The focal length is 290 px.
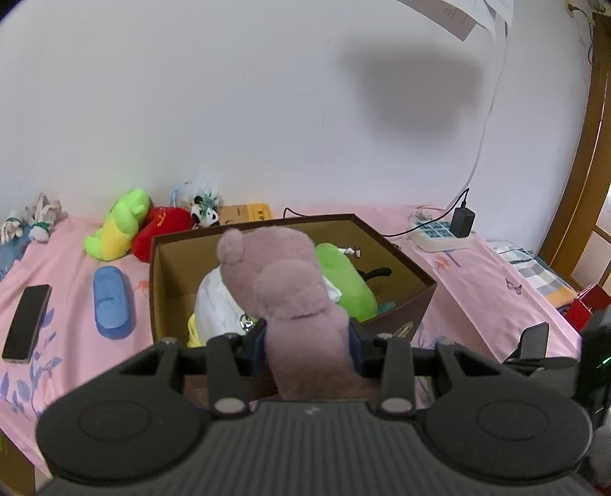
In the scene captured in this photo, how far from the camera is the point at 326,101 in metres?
0.570

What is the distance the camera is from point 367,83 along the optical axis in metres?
0.567

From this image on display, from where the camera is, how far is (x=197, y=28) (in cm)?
39.5

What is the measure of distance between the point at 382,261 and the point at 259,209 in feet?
1.132

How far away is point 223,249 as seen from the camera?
0.461ft

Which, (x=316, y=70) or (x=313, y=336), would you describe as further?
(x=316, y=70)

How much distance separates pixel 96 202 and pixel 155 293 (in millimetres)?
461

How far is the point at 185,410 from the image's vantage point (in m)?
0.055

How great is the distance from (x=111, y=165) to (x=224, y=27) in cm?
38.2

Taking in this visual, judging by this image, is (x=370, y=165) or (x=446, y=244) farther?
(x=370, y=165)

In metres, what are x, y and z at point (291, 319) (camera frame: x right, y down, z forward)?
(-0.010, 0.027, 0.114)

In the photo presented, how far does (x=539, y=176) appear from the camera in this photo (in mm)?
930

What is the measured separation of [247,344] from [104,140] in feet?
2.055

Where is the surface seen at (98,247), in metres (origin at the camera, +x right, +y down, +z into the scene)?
(-0.411, -0.012, 0.422)

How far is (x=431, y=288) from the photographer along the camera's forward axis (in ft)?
1.020

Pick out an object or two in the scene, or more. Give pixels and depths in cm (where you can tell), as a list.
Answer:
- green toy (348, 279): 33.6 cm
- pink sheet (477, 282): 52.3 cm
- box (397, 321): 29.6 cm
- white toy (218, 305): 27.7 cm
- red toy (160, 229)
- panda (206, 216): 53.8 cm

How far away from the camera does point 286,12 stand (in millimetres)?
426

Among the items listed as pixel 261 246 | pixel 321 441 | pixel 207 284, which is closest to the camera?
pixel 321 441
